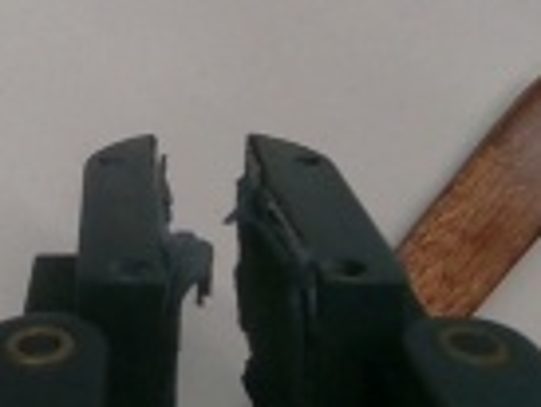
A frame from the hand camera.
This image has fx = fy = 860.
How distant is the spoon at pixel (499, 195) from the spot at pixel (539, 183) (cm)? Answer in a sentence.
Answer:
The actual distance between the spot at pixel (539, 183) and the spoon at pixel (499, 195) is close to 0.7 cm.
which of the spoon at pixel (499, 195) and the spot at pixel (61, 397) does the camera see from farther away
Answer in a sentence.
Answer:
Seen from the camera, of the spoon at pixel (499, 195) and the spot at pixel (61, 397) the further one is the spoon at pixel (499, 195).
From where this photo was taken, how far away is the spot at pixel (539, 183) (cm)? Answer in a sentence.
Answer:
Measured from the camera, the spot at pixel (539, 183) is 14.3 cm away.
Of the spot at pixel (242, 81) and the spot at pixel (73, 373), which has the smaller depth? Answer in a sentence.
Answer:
Looking at the spot at pixel (242, 81) and the spot at pixel (73, 373), the camera sits closer to the spot at pixel (73, 373).
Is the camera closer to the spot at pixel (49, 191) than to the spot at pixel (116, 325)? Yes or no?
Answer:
No.
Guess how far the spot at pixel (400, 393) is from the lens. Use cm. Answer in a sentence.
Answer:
Relative to the camera, the spot at pixel (400, 393) sits at a depth of 7.6 cm.
